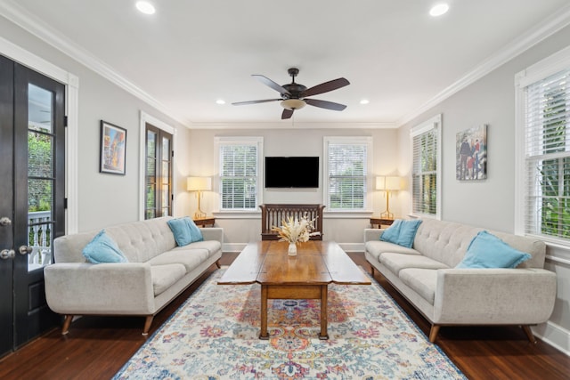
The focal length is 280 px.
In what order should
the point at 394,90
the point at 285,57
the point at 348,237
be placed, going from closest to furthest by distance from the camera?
the point at 285,57, the point at 394,90, the point at 348,237

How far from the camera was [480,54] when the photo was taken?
111 inches

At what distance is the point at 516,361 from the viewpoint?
6.73 ft

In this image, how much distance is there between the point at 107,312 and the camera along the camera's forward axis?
93.9 inches

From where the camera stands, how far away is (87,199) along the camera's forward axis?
2.96 meters

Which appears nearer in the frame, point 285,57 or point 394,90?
point 285,57

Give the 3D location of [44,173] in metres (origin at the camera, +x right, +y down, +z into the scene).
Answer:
(-2.15, -0.14, 2.48)

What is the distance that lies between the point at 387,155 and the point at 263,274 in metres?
4.17

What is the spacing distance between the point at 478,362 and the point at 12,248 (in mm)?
3654

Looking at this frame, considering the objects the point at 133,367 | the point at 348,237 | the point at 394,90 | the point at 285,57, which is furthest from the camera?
the point at 348,237

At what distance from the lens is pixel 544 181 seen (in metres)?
2.43

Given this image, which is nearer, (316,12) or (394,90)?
(316,12)

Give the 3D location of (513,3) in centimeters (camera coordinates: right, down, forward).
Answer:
(167, -137, 203)

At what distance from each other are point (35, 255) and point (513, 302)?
398 cm

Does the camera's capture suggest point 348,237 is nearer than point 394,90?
No

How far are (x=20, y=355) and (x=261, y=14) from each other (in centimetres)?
322

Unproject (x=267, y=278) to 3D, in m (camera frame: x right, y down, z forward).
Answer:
(-0.15, 0.77, 2.41)

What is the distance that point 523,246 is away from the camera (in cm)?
235

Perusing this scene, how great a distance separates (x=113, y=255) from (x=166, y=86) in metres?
2.36

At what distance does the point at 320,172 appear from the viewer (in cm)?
566

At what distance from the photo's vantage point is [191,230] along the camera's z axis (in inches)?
167

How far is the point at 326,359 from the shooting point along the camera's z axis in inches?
80.9

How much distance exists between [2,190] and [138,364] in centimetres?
166
